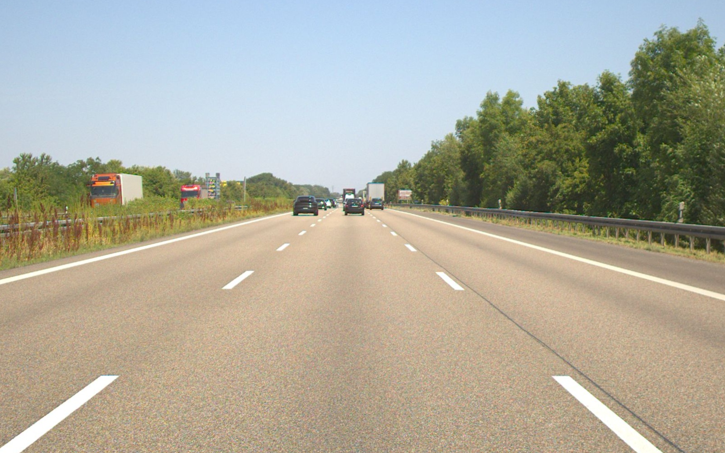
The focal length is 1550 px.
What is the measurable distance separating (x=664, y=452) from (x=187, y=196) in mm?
67008

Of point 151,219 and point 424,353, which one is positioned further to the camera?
point 151,219

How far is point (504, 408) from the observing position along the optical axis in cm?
1128

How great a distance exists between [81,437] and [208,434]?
0.83 m

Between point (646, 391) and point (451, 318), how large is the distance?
734cm

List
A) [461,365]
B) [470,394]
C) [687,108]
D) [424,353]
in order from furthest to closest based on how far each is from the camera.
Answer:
1. [687,108]
2. [424,353]
3. [461,365]
4. [470,394]

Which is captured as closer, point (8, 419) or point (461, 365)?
point (8, 419)

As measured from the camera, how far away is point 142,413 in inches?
434

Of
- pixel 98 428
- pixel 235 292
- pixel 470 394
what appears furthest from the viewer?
pixel 235 292

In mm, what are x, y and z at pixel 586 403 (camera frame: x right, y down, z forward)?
(1676, 1317, 11616)

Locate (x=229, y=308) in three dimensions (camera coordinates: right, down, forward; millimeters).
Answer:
(-1795, 1099, 20916)

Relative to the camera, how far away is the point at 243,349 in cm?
1551

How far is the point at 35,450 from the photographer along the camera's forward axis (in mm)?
9388

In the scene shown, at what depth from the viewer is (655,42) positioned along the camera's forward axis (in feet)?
186

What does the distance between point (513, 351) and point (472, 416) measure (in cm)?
468

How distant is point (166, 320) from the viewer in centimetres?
1907

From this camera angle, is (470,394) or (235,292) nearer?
(470,394)

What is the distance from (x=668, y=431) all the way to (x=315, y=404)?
2697 millimetres

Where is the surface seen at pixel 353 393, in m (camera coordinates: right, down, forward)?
(-0.07, 1.31, 12.30)

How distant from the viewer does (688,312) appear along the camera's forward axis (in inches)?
816

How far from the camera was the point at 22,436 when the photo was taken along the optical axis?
33.0ft

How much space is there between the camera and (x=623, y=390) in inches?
491

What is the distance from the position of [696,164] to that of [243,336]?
35.2 meters
